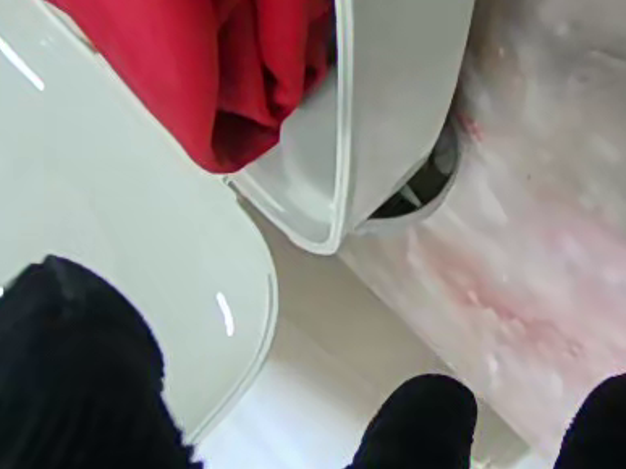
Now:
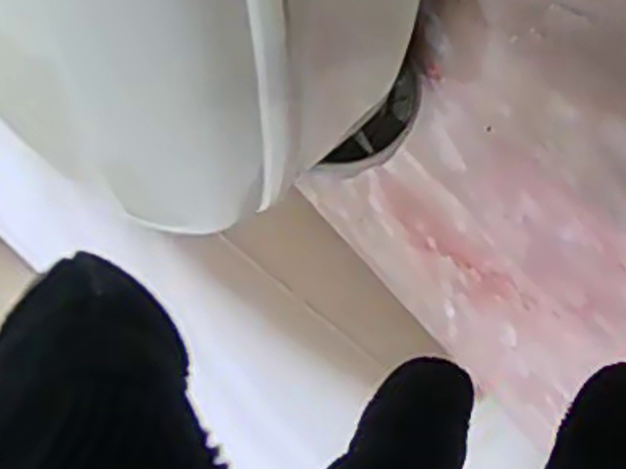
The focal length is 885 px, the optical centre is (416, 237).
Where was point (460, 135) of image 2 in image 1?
[500, 186]
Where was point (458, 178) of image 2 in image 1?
[499, 229]
